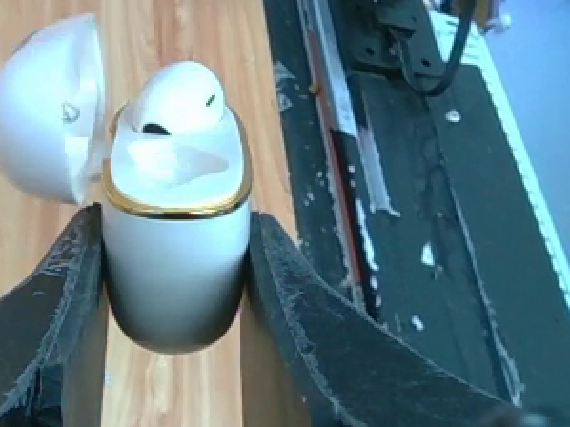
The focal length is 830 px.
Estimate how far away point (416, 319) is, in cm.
41.0
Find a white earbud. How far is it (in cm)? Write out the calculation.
Location: (180, 103)
Edges: (136, 98), (223, 98)
Apparent size = 223 - 136 = 87 px
True size: about 1.3 cm
Distance from the camera = focal length * true size / apparent size = 830 * 1.3 / 87 = 12.4 cm
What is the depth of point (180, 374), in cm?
35.1
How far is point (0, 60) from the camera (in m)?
0.43
